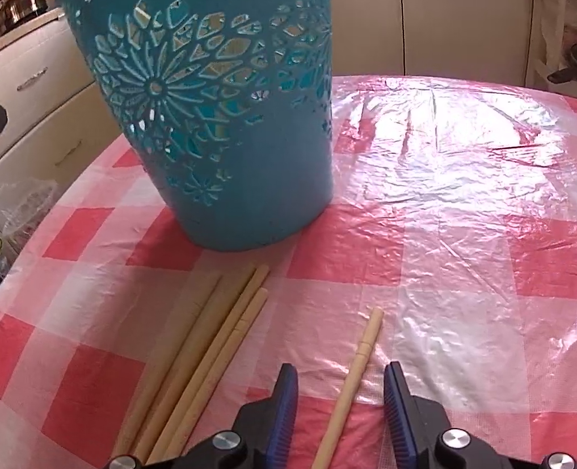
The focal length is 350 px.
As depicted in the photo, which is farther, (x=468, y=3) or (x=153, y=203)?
(x=468, y=3)

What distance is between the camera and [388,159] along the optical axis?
0.22 meters

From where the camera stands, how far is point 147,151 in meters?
0.15

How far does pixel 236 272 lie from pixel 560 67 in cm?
85.3

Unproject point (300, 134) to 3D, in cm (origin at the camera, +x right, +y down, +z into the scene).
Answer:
(0.4, -4.6, 15.6)

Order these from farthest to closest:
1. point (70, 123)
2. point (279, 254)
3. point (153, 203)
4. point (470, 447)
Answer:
1. point (70, 123)
2. point (153, 203)
3. point (279, 254)
4. point (470, 447)

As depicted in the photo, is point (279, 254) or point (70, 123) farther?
point (70, 123)

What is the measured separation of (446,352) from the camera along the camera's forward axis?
0.395ft

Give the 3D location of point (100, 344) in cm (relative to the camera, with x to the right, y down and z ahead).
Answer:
(-10.4, 5.4, 16.3)

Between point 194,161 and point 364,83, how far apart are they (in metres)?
0.25

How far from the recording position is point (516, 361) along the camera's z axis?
4.25 inches

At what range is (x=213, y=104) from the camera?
5.04 inches

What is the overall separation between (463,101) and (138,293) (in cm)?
29.8

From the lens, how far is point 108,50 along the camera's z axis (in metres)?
0.11

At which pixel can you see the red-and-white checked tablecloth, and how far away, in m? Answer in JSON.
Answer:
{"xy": [540, 272], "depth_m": 0.135}

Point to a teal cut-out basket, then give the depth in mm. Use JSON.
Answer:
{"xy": [223, 97], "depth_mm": 127}

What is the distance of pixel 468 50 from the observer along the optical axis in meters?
0.81

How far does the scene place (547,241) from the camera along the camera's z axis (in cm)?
14.7

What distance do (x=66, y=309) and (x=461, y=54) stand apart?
3.514ft
